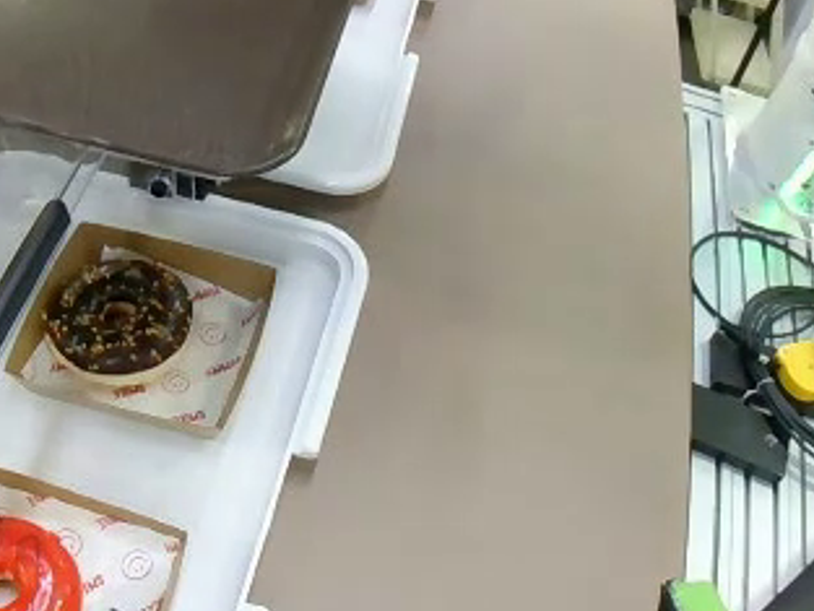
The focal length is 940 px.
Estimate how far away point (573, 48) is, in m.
0.858
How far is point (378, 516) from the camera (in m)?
0.563
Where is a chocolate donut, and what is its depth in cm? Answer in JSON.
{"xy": [118, 321], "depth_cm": 59.1}
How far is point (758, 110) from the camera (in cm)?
105.8
